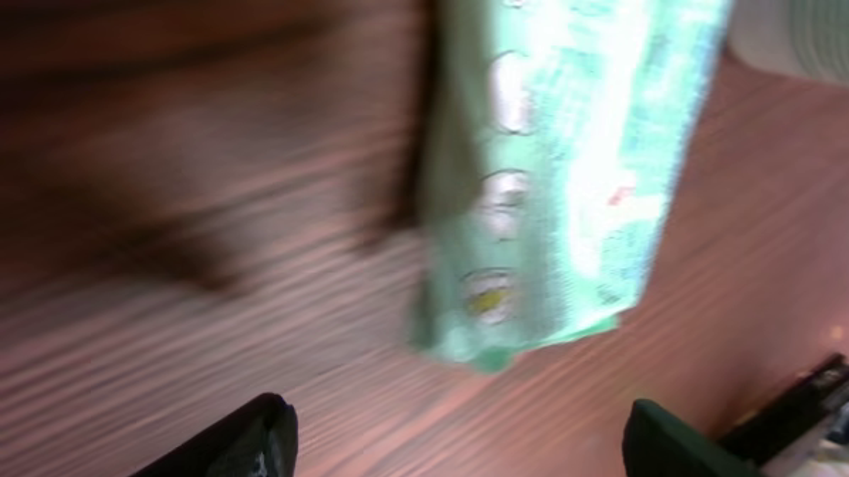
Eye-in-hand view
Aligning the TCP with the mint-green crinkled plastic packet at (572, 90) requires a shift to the right.
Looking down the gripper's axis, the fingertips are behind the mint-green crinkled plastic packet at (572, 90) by 2.3 cm.
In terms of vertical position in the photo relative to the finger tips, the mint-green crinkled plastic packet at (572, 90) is further up.
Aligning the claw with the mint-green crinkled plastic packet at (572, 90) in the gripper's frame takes 2.4 cm right and 6.2 cm up.
